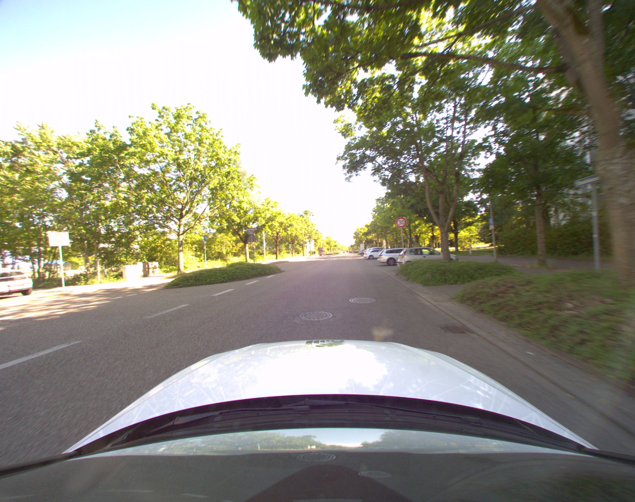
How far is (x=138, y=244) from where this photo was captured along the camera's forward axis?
66.2 feet

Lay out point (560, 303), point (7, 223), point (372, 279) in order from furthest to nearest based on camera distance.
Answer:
point (7, 223), point (372, 279), point (560, 303)

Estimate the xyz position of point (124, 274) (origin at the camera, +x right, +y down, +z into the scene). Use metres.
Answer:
(-13.19, 1.61, 15.84)

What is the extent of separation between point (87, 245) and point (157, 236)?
4.14 metres

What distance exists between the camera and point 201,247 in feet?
92.1

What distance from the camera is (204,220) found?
22534mm

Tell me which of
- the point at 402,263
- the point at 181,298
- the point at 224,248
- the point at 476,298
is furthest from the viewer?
the point at 224,248

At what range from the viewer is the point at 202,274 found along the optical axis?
13753 mm

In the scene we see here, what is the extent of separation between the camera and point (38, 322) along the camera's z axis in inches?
253

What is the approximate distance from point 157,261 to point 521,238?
2823 cm

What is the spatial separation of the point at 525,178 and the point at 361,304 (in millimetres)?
10457

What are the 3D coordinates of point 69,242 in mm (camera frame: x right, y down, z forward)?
(-13026, -389, 12261)

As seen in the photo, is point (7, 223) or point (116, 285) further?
point (7, 223)

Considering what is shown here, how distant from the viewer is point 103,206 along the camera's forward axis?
1516 cm

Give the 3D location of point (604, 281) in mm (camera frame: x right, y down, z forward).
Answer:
(5065, 563, 4266)

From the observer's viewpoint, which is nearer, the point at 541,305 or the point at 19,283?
the point at 541,305

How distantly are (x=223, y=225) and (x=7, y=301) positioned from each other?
16776 mm

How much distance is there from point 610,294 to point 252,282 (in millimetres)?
12268

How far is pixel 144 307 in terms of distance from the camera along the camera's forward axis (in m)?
7.55

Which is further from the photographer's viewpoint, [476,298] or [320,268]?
[320,268]

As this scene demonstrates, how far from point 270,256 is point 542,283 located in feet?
141

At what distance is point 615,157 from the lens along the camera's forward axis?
13.1 feet

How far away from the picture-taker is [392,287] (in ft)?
30.8
